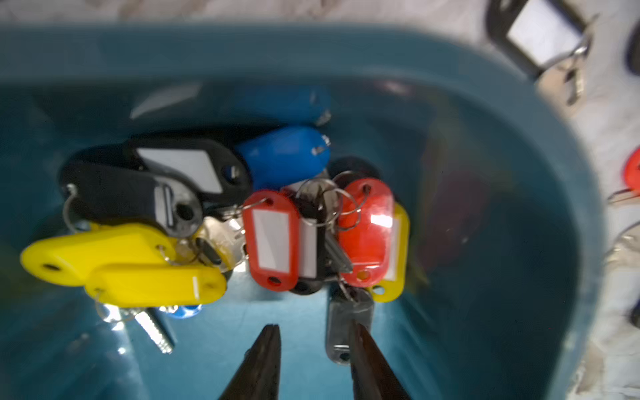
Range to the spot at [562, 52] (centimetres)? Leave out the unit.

8.8

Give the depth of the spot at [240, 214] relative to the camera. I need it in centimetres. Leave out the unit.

8.2

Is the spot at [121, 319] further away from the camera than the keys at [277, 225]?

Yes.

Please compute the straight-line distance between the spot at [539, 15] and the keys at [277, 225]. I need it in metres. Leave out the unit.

0.119

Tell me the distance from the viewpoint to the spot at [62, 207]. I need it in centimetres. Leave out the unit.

8.1

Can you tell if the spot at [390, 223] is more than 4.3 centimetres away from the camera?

Yes.

